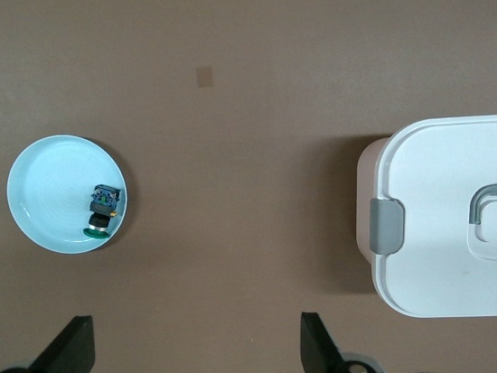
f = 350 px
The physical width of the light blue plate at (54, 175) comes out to 18 cm.
